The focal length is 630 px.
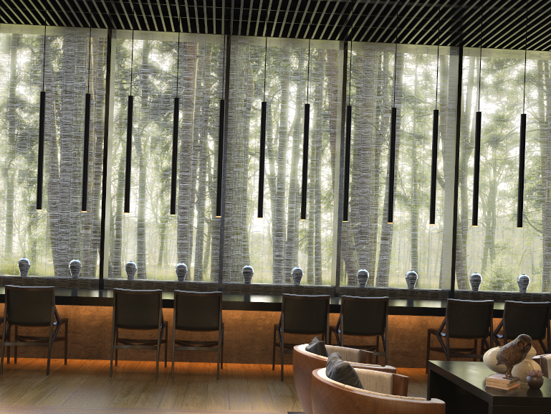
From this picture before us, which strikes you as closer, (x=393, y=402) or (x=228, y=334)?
(x=393, y=402)

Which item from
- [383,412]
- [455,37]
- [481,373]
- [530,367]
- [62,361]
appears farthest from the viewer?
[455,37]

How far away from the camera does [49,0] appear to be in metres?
7.18

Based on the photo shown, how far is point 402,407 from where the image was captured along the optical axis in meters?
2.94

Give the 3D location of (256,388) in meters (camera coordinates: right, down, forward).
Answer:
(-0.17, 1.62, 5.58)

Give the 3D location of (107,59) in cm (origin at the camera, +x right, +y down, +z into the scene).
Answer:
(-212, -184, 802)

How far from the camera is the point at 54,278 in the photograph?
25.8 feet

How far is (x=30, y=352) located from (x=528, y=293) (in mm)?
6205

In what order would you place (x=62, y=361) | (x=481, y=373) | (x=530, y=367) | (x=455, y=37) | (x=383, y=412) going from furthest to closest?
(x=455, y=37) > (x=62, y=361) > (x=481, y=373) > (x=530, y=367) > (x=383, y=412)

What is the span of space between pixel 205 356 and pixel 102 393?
1.73 m

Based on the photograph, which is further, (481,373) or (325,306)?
(325,306)

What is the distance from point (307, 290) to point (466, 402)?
3931 mm

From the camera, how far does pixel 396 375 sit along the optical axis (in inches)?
144

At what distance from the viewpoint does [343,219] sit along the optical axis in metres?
6.98

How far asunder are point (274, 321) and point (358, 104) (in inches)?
621

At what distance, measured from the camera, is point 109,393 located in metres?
5.15

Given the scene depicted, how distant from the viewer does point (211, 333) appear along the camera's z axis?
22.1ft

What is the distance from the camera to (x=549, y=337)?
626cm

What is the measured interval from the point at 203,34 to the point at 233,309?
145 inches

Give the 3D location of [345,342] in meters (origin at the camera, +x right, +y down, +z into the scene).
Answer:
(0.76, 1.48, 6.86)

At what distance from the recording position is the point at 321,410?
3166mm

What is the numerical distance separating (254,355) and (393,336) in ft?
5.06
